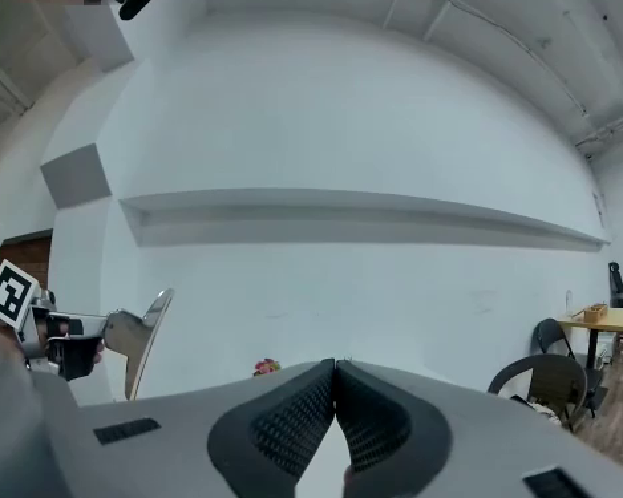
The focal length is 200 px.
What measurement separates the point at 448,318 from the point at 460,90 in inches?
59.44

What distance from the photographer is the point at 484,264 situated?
2.945 ft

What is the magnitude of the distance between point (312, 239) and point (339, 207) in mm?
186

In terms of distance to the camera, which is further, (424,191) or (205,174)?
(424,191)

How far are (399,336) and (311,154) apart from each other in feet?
2.739

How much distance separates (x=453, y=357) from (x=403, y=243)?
25.61 inches

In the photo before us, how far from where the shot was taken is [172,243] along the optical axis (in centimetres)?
76.8

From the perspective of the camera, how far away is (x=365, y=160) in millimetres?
740

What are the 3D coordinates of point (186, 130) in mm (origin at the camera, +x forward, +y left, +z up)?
(701, 514, 480)

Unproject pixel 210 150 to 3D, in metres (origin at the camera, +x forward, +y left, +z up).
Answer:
(0.690, 0.384, 0.370)

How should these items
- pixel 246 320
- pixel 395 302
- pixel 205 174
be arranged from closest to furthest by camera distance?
pixel 205 174 → pixel 246 320 → pixel 395 302

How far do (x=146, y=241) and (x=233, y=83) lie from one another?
80.5cm

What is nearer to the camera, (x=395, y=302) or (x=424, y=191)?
(x=424, y=191)

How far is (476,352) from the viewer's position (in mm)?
798

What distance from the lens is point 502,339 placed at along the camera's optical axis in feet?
2.715

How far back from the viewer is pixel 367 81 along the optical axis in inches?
33.72

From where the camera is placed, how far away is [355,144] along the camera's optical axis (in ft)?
2.471

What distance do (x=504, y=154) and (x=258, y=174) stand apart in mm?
1467

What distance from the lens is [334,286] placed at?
0.797 metres

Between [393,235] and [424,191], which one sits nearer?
[424,191]

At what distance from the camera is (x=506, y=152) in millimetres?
907

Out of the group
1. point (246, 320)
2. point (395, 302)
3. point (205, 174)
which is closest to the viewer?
point (205, 174)

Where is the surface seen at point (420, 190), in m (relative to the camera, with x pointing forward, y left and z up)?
(0.739, -0.442, 0.246)
